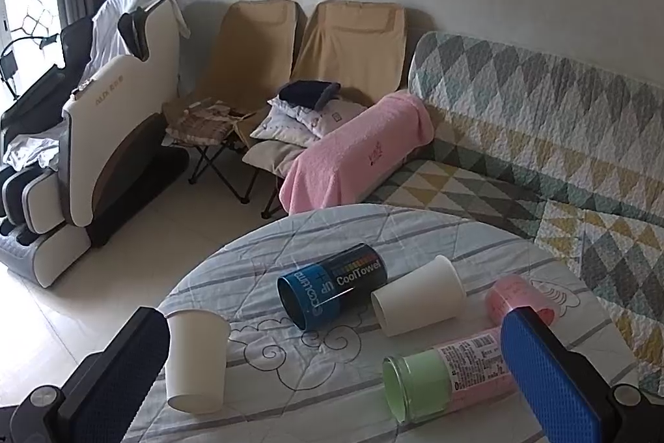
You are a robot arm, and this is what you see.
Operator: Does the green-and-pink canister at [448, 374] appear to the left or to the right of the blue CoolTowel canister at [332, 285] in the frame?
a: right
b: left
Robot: a
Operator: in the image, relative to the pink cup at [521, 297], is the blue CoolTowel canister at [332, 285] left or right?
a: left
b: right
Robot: a
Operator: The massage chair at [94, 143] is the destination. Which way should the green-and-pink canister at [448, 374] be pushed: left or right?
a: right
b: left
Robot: b
